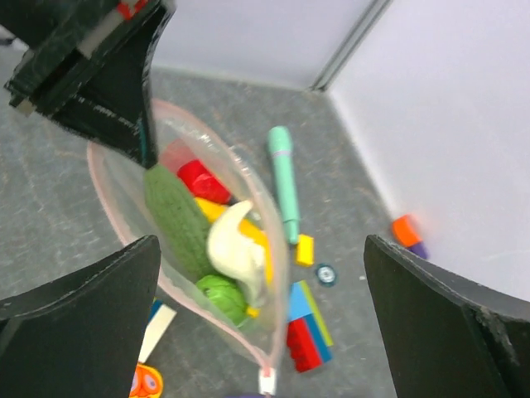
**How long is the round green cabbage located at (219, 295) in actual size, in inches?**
About 2.1 in, I think.

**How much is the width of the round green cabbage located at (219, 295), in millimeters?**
27 mm wide.

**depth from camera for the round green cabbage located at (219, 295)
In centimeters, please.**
I'd say 30.9 cm.

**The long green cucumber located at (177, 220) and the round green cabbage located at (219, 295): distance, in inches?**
roughly 2.9 in

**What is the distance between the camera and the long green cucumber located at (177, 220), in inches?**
I'd say 11.8 in.

